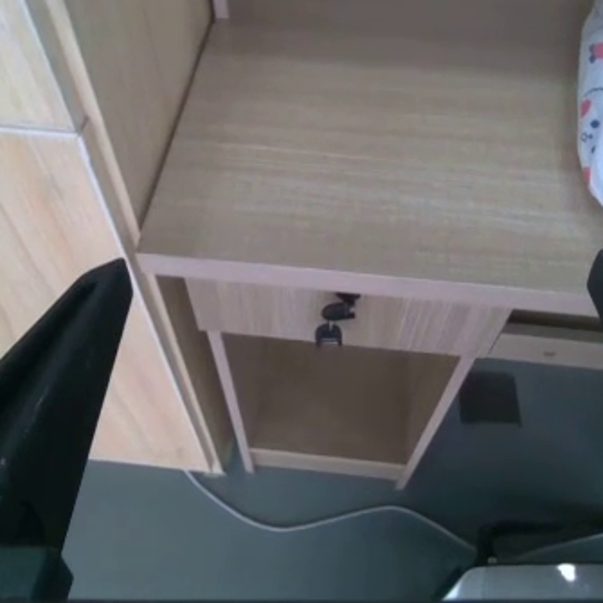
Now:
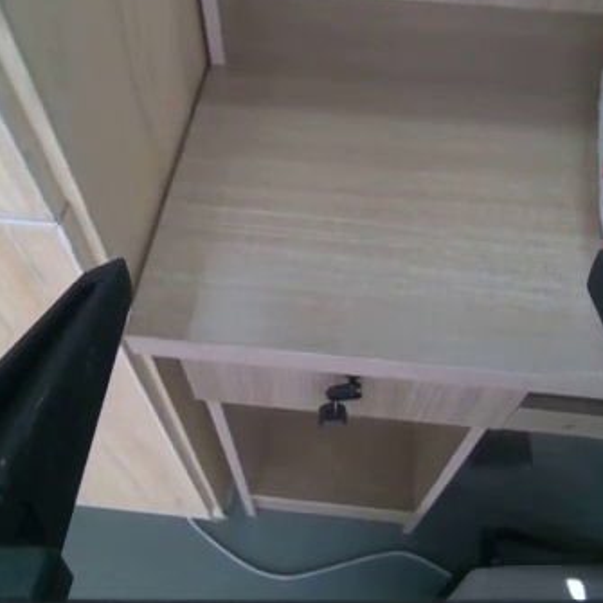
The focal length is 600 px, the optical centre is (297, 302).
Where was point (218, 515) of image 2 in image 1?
[218, 471]
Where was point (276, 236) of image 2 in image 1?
[276, 169]
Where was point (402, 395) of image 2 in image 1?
[393, 319]
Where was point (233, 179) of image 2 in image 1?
[235, 119]
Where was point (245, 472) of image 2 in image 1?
[244, 420]
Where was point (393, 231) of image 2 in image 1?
[385, 165]
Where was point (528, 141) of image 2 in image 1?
[512, 88]
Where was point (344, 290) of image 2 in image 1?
[339, 216]
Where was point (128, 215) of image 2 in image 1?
[139, 142]
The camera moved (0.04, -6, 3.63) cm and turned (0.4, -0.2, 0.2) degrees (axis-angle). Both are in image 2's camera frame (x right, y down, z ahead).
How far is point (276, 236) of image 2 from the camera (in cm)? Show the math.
Match in image 1: (276, 169)
Lens distortion: small
With the camera's turn undone = (276, 169) rotated by (-0.4, 0.2, -0.2) degrees = (278, 173)
Disparity in y = 173 - 236 = -63 px
Pixels from centre = 173 - 302 = -129 px
Depth = (focal length * move down - pixels from centre * move ahead) / disparity = (600 * (-6) - (-129) * 3.63) / (-63) = (-3600 - (-468.27)) / (-63) = -3131.73 / (-63) = 49.7 cm
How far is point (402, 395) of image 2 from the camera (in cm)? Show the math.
Match in image 1: (393, 319)
Lens distortion: small
With the camera's turn undone = (393, 319) rotated by (-0.4, 0.2, -0.2) degrees = (395, 323)
Disparity in y = 323 - 395 = -72 px
Pixels from centre = 323 - 302 = 21 px
Depth = (focal length * move down - pixels from centre * move ahead) / disparity = (600 * (-6) - 21 * 3.63) / (-72) = (-3600 - 76.23) / (-72) = -3676.23 / (-72) = 51.1 cm
